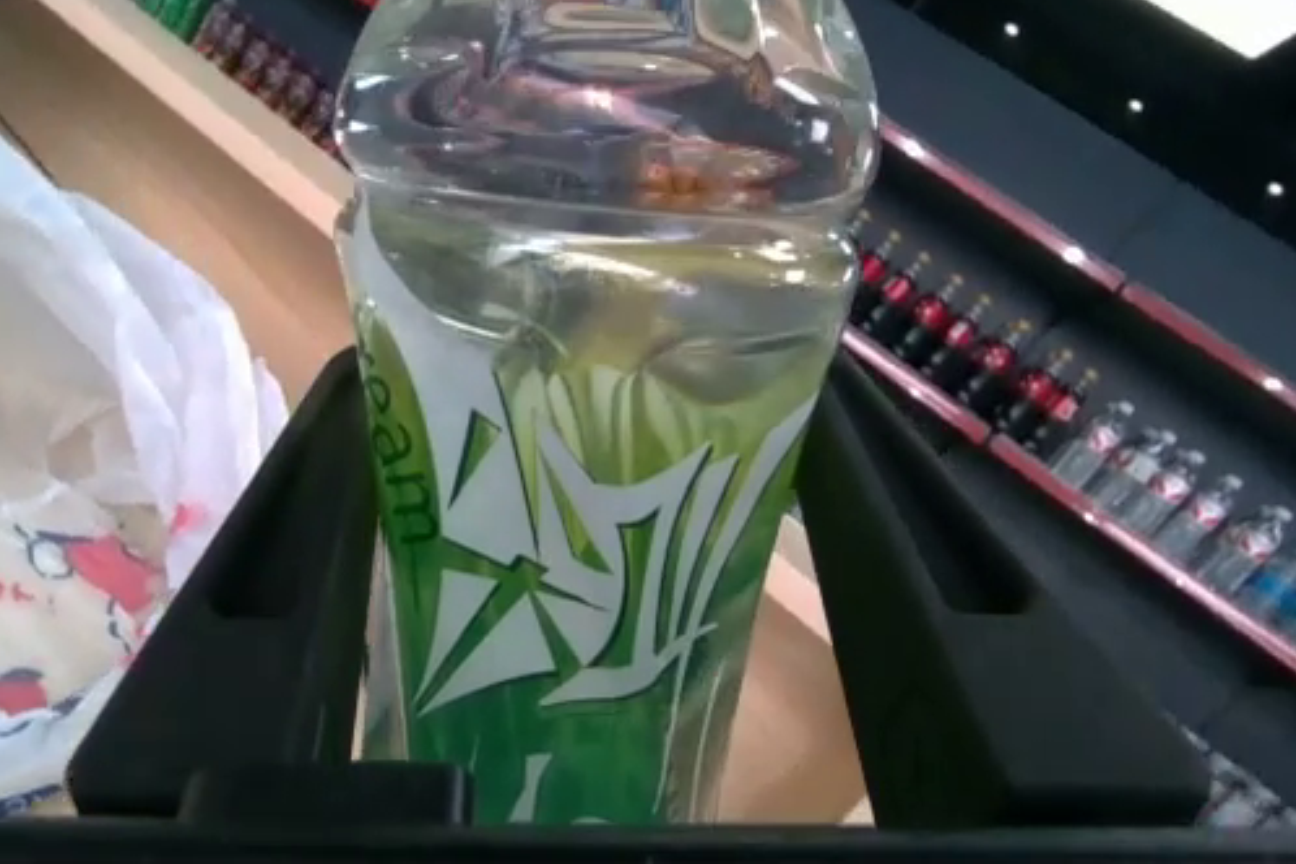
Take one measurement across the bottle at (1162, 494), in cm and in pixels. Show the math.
True size ≈ 20.9 cm
Edge pixels: (1127, 526), (1203, 458)
Size in pixels = √((1203 - 1127)² + (526 - 458)²) = 102 px
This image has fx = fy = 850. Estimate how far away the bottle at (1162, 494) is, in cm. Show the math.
Depth = focal length · true size / size in pixels = 850 · 20.9 / 102 = 174.2 cm
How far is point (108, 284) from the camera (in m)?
0.406
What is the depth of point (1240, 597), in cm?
170.8
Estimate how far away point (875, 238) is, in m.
1.938
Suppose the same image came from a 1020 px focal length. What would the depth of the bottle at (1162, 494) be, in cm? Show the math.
Depth = focal length · true size / size in pixels = 1020 · 20.9 / 102 = 209.0 cm
